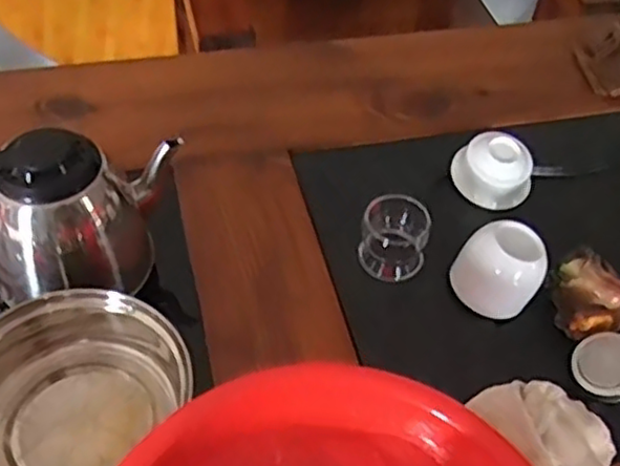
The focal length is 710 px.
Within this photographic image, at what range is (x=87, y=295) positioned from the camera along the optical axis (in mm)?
495

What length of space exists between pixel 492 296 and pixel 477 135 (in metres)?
0.20

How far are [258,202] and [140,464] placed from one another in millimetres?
324

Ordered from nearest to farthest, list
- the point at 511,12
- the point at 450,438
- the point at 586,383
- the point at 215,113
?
the point at 450,438, the point at 586,383, the point at 215,113, the point at 511,12

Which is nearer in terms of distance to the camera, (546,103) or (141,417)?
(141,417)

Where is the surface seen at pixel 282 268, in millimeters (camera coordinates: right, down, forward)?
(-25, 33, 658)

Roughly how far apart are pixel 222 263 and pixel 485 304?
0.24m

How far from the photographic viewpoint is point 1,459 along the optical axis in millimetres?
500

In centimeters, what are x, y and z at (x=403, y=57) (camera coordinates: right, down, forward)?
(11.2, -21.0, 85.4)

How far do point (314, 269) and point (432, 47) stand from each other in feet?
1.14

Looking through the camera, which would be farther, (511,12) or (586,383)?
(511,12)

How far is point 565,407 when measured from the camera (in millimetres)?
568

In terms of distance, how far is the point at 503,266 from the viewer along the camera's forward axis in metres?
0.62

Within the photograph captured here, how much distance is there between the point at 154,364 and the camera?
553 millimetres

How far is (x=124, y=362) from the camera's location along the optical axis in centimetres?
55.6

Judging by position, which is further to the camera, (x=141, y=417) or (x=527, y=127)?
(x=527, y=127)

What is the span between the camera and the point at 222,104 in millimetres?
805

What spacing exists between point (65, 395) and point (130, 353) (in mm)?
57

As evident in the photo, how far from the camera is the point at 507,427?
0.55 metres

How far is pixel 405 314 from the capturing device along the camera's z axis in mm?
649

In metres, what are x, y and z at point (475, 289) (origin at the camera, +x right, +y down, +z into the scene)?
(0.150, 0.051, 0.641)

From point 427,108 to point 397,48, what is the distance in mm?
91

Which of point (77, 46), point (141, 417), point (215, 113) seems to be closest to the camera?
point (141, 417)
